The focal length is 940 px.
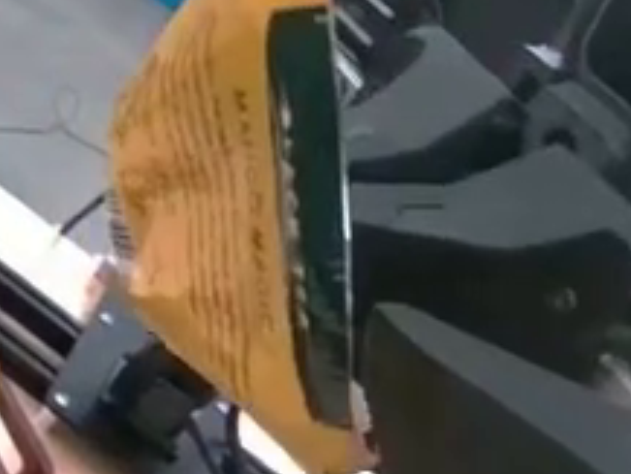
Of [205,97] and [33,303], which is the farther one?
[33,303]

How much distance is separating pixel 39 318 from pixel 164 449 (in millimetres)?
122

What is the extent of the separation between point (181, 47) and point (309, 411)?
5.2 centimetres

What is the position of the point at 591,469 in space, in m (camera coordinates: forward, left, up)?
(0.075, -0.019, -0.017)

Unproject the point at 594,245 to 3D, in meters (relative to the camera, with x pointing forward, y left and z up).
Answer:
(0.178, -0.046, -0.001)

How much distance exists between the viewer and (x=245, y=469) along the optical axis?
65.0 cm

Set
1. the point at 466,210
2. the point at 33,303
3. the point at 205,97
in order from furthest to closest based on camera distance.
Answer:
the point at 33,303, the point at 466,210, the point at 205,97

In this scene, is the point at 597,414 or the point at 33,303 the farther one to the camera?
the point at 33,303

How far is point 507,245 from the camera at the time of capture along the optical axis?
175mm

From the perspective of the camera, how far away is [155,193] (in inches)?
5.46

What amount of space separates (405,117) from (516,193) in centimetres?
2.6

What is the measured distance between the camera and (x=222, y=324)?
0.134 meters

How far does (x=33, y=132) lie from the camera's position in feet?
8.670

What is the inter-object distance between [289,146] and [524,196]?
0.077 metres

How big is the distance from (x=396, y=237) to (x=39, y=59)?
305.6cm

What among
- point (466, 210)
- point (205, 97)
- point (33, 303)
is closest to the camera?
point (205, 97)

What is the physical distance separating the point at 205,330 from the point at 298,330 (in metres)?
0.018

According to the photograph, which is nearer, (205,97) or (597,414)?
(597,414)

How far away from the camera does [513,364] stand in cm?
9.6

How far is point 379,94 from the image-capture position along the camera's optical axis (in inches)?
7.90

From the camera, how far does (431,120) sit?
0.195 meters

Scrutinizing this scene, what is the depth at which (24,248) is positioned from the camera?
0.698 metres

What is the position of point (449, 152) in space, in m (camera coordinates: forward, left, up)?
(0.195, -0.025, 0.017)
